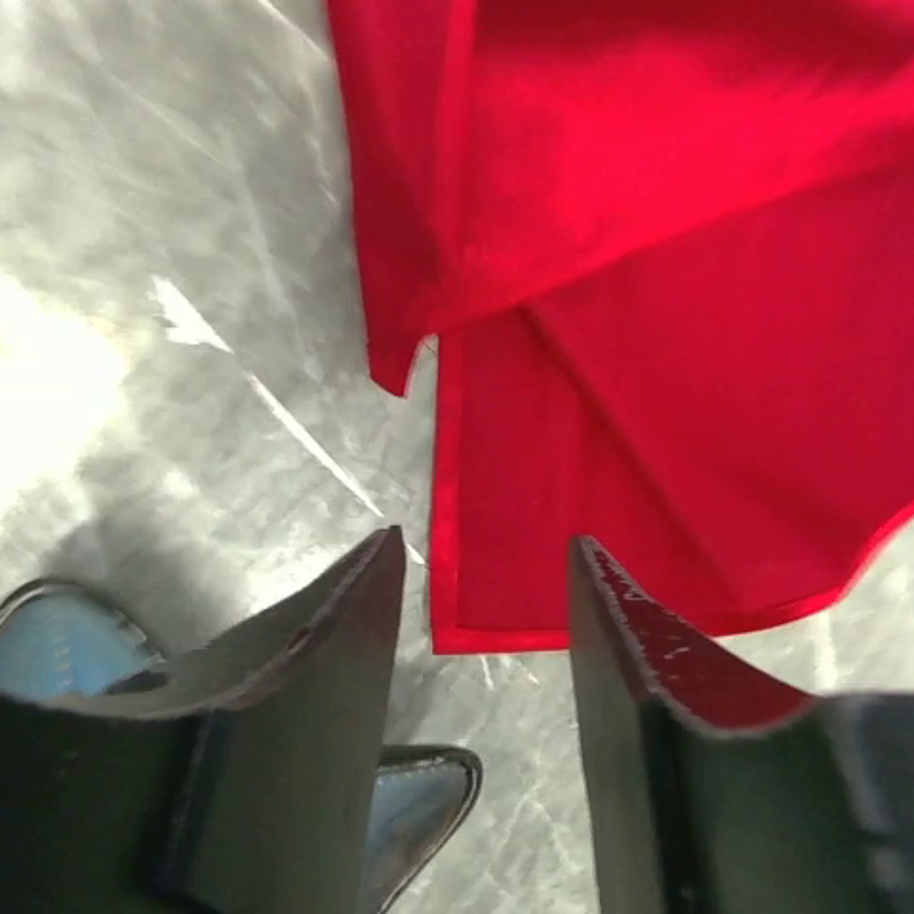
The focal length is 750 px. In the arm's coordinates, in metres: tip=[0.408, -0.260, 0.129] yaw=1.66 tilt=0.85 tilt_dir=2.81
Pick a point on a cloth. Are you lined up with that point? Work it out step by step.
Cloth: pixel (755, 267)
Where the gripper would land if lowered vertically: (360, 476)
Offset right in the picture ≈ 0.157 m
Offset up in the picture ≈ 0.077 m
Picture right, in the arm's axes = (cos(yaw), sin(yaw)) = (cos(1.66), sin(1.66)) = (-0.089, 0.996)
Picture up, in the arm's axes = (-sin(yaw), cos(yaw)) = (-0.996, -0.089)
Move = offset right × picture right + offset up × picture up = 0.157 × (-0.089, 0.996) + 0.077 × (-0.996, -0.089) = (-0.091, 0.150) m
New position = tip + move = (0.408, -0.260) + (-0.091, 0.150) = (0.317, -0.110) m
Distance to move = √((-0.091)² + 0.150²) = 0.175 m
Lined up (within 0.02 m)? 0.175 ≥ 0.02, so no
